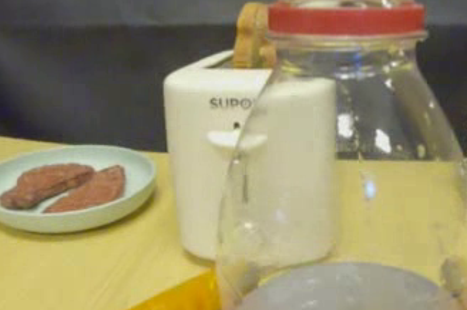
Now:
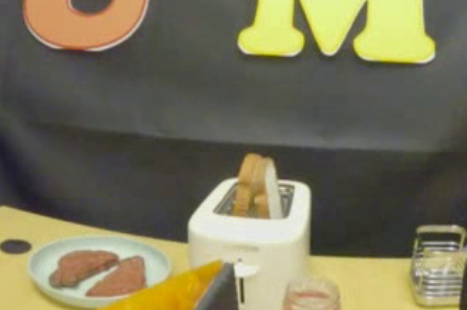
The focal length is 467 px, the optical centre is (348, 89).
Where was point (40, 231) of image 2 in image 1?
[9, 152]
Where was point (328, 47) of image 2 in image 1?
out of view
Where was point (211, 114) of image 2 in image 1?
out of view
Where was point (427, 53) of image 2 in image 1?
out of view
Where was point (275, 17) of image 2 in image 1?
out of view
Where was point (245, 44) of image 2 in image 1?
out of view
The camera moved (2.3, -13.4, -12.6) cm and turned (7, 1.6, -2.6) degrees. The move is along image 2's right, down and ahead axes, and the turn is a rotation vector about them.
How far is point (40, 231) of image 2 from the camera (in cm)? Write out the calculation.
Same point in image 1: (9, 152)
Lens distortion: too large to triangulate
Estimated depth ≈ 61.6 cm
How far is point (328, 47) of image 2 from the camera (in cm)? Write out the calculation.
Same point in image 1: out of view, so can't triangulate
Estimated depth ≈ 79.6 cm
